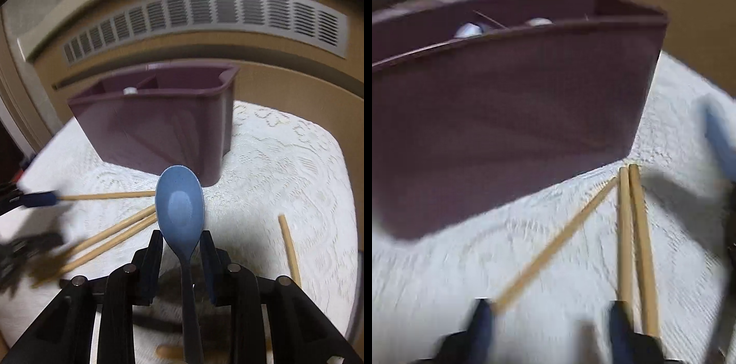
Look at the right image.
the purple utensil caddy at pixel 491,116 range from camera ... 14.2 cm
the surface at 677,26 range from camera ... 42.6 cm
depth reading for the surface at 712,95 ... 31.7 cm
